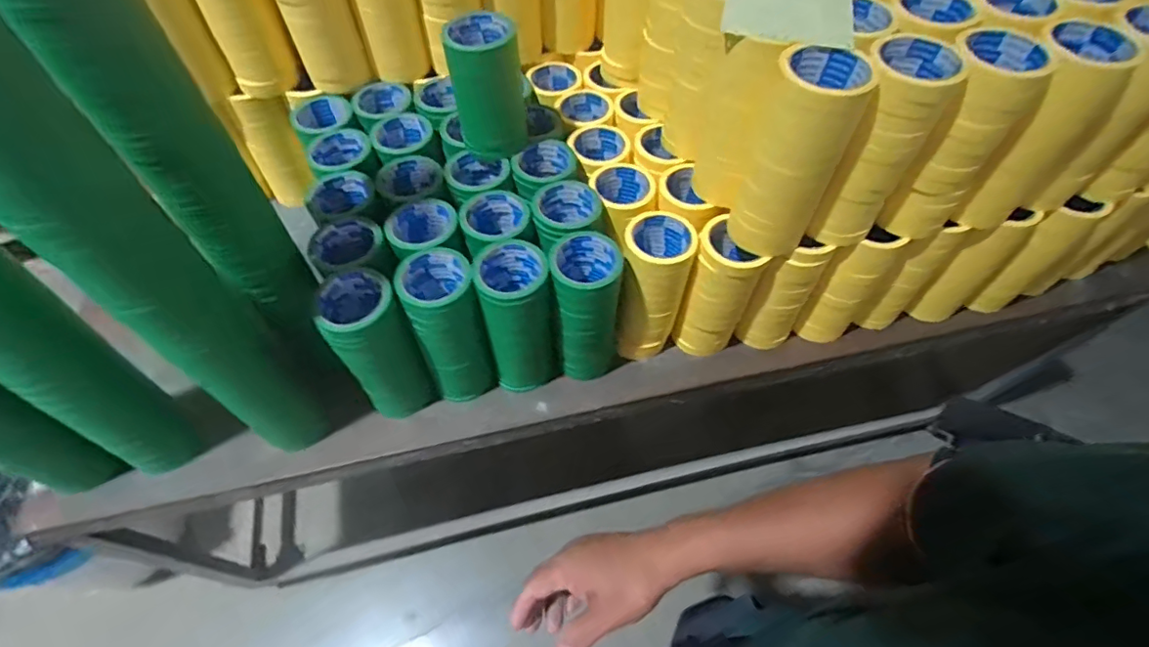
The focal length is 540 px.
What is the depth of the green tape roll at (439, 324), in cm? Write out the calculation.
Endpoints: (425, 250), (463, 401)
Physical size ≈ 21.9 cm
Apparent size = √((463 − 425)² + (401 − 250)²) = 156 px
Depth = focal length × physical size ÷ apparent size = 540 × 21.9 ÷ 156 = 75.8 cm
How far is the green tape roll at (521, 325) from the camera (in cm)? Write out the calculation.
Endpoints: (502, 241), (538, 386)
Physical size ≈ 21.2 cm
Apparent size = √((538 − 502)² + (386 − 241)²) = 149 px
Depth = focal length × physical size ÷ apparent size = 540 × 21.2 ÷ 149 = 76.8 cm
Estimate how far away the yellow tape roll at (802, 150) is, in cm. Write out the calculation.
Endpoints: (837, 49), (757, 255)
Physical size ≈ 26.0 cm
Apparent size = √((837 − 757)² + (255 − 49)²) = 221 px
Depth = focal length × physical size ÷ apparent size = 540 × 26.0 ÷ 221 = 63.5 cm
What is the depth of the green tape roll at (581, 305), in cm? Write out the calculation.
Endpoints: (582, 231), (601, 376)
Physical size ≈ 21.1 cm
Apparent size = √((601 − 582)² + (376 − 231)²) = 146 px
Depth = focal length × physical size ÷ apparent size = 540 × 21.1 ÷ 146 = 78.0 cm
